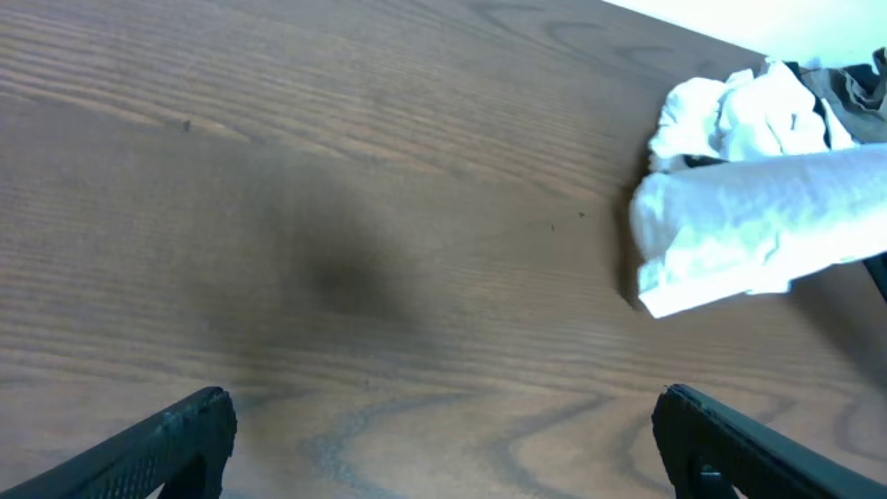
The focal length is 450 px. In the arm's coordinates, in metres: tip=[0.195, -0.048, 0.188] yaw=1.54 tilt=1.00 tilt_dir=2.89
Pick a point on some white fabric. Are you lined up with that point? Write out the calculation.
White fabric: pixel (743, 223)
Going straight down, the gripper lands at: (330, 464)
Error right in the picture ≈ 0.268 m
Error up in the picture ≈ 0.162 m
Picture right, in the arm's axes = (cos(yaw), sin(yaw)) = (cos(1.54), sin(1.54)) = (0.031, 1.000)
Picture up, in the arm's axes = (-sin(yaw), cos(yaw)) = (-1.000, 0.031)
Move = error right × picture right + error up × picture up = 0.268 × (0.031, 1.000) + 0.162 × (-1.000, 0.031) = (-0.154, 0.273) m
New position = tip + move = (0.195, -0.048) + (-0.154, 0.273) = (0.041, 0.225) m
Length of the move = √((-0.154)² + 0.273²) = 0.313 m
Lined up (within 0.02 m)? 0.313 ≥ 0.02, so no
